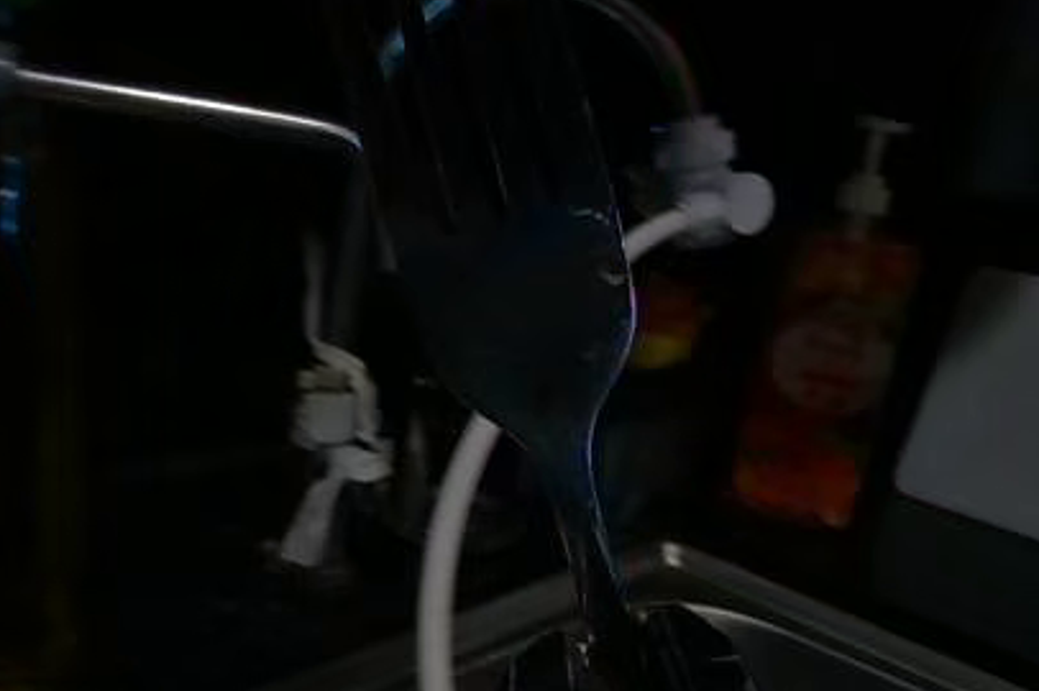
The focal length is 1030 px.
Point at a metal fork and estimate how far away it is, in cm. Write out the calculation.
Pixel: (484, 154)
Opposite edges: (402, 272), (615, 208)
Span in pixels = √((615 - 402)² + (272 - 208)²) = 222 px
Real span ≈ 2.5 cm
Depth = focal length × real span / span in pixels = 1030 × 2.5 / 222 = 11.6 cm
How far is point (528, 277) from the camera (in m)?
0.112
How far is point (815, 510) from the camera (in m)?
0.719
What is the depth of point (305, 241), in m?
0.501
